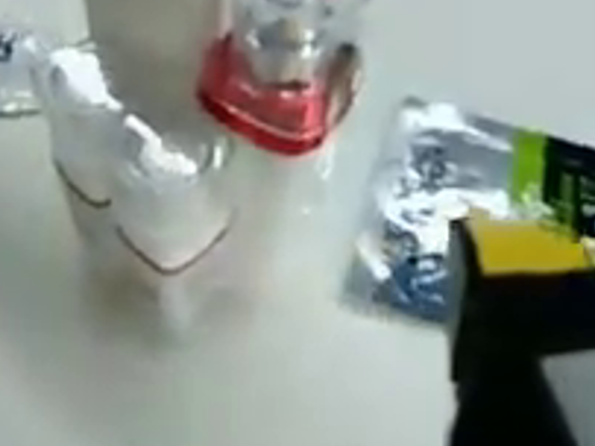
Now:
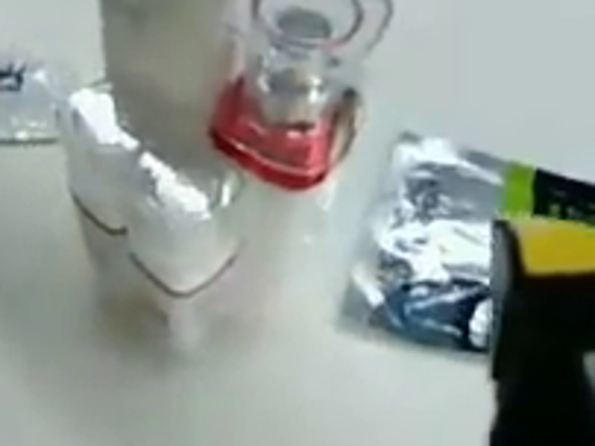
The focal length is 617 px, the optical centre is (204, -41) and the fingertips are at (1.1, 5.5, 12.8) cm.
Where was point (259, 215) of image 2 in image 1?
[252, 183]
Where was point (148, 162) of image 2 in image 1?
[132, 125]
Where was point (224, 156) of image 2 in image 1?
[213, 120]
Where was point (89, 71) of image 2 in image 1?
[73, 31]
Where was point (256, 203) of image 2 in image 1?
[248, 170]
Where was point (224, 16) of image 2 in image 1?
out of view
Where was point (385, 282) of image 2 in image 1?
[390, 255]
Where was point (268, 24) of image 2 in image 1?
out of view
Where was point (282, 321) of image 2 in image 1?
[279, 296]
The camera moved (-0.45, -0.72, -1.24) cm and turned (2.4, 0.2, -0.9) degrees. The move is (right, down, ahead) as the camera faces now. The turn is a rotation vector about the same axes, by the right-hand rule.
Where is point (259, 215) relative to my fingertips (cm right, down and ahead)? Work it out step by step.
In image 1: (252, 183)
Lens distortion: too large to triangulate
Depth: about 17.1 cm
Right of the camera: about 1.6 cm
Down from the camera: about 7.6 cm
Offset = (right, down, depth) - fingertips = (1.6, 7.6, 17.1) - (1.1, 5.5, 12.8) = (0.5, 2.1, 4.3) cm
Is that point where the fingertips would close? no
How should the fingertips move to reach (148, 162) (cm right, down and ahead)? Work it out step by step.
In image 1: (132, 125)
Lens distortion: small
With the camera's turn undone = (132, 125) rotated by (-2.4, -0.2, 0.9) degrees = (126, 152)
Shift in x = 126 - 148 = -22 px
Pixels from centre = 126 - 204 = -78 px
Depth = (focal length * move right - pixels from centre * move ahead) / shift = (617 * (-0.45) - (-78) * (-1.24)) / (-22) = (-277.65 - 96.72) / (-22) = -374.37 / (-22) = 17.0 cm
Right of the camera: about -1.6 cm
Down from the camera: about 5.9 cm
Offset = (right, down, depth) - fingertips = (-1.6, 5.9, 17.0) - (1.1, 5.5, 12.8) = (-2.7, 0.4, 4.2) cm
Is that point where the fingertips would close? no
